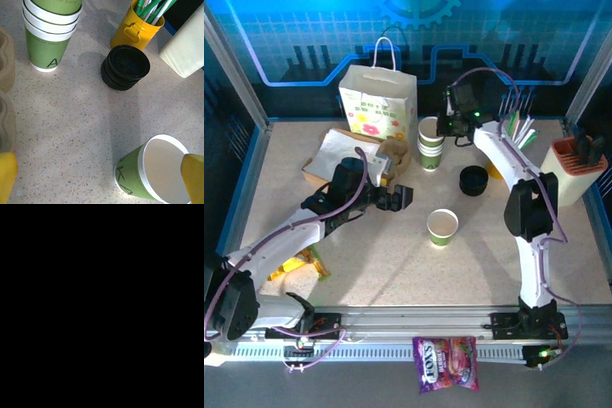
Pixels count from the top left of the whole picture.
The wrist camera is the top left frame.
how much do we translate the arm in the plane perpendicular to the gripper's axis to target the straw cup near column 134, row 27
Round it. Reply in plain English.
8 centimeters right and 5 centimeters up to line up with the straw cup near column 134, row 27.
how far forward along the approach axis is the straw cup near column 134, row 27 relative to the finger tips
Round it. Tell me briefly.
About 34 centimeters, forward only.
